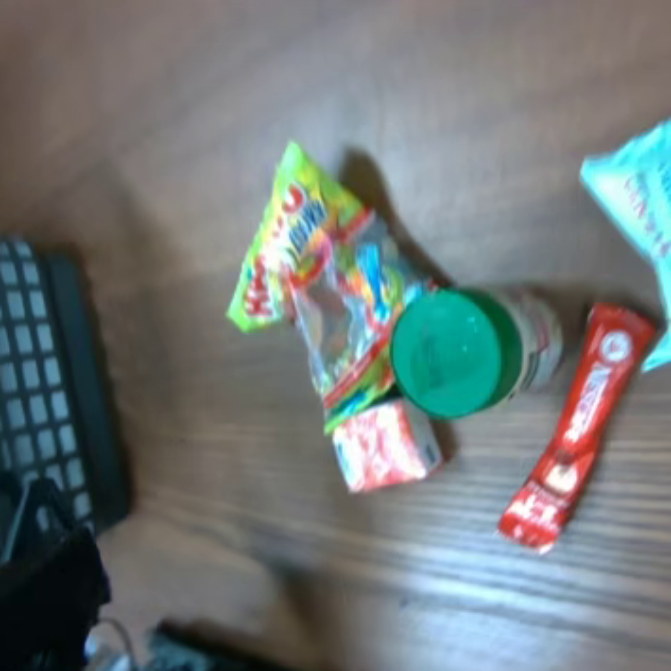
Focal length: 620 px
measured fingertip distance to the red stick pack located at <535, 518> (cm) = 28
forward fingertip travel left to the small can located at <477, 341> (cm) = 20
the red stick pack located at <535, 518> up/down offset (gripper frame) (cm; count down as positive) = 17
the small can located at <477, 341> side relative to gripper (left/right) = right
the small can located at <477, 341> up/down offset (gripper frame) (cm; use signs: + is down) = 5
